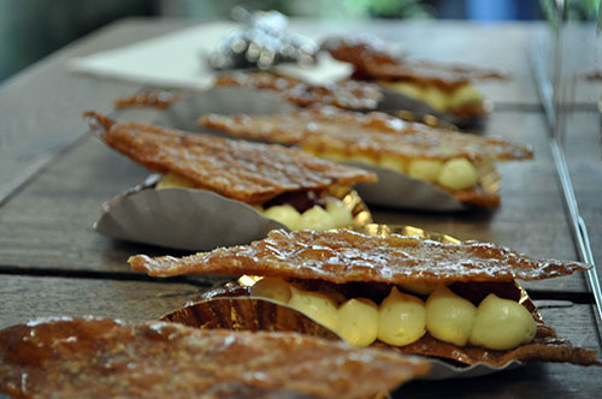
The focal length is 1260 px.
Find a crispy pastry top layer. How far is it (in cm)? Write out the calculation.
Pixel: (360, 258)
Edge pixels: (133, 258), (584, 266)
Size in pixels = sqrt((584 - 133)^2 + (266 - 258)^2) = 451 px
Real size: about 12.7 cm
Depth = focal length * real size / size in pixels = 1260 * 12.7 / 451 = 35.5 cm
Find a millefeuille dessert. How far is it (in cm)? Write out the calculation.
Pixel: (385, 147)
Edge pixels: (200, 118), (530, 156)
Size in pixels = sqrt((530 - 200)^2 + (156 - 118)^2) = 332 px
Real size: about 12.8 cm
Depth = focal length * real size / size in pixels = 1260 * 12.8 / 332 = 48.6 cm
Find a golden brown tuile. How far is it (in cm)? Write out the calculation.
Pixel: (224, 160)
Edge pixels: (92, 129), (373, 182)
Size in pixels = sqrt((373 - 92)^2 + (182 - 129)^2) = 286 px
Real size: about 10.0 cm
Depth = focal length * real size / size in pixels = 1260 * 10.0 / 286 = 44.1 cm
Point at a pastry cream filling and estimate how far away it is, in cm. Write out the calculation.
Pixel: (409, 316)
Edge pixels: (251, 292), (535, 328)
Size in pixels = sqrt((535 - 251)^2 + (328 - 292)^2) = 286 px
Real size: about 8.0 cm
Depth = focal length * real size / size in pixels = 1260 * 8.0 / 286 = 35.2 cm
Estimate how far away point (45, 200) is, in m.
0.485
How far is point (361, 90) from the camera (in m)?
0.585
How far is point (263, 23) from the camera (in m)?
0.742
